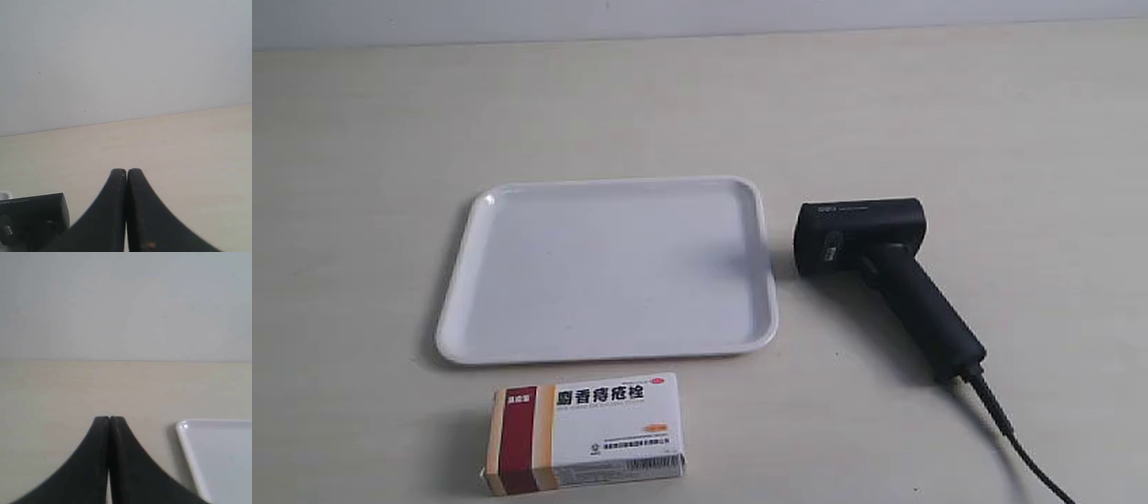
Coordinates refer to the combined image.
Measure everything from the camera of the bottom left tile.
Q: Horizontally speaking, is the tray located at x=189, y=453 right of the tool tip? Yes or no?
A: yes
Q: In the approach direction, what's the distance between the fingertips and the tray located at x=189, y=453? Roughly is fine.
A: 22 cm forward.
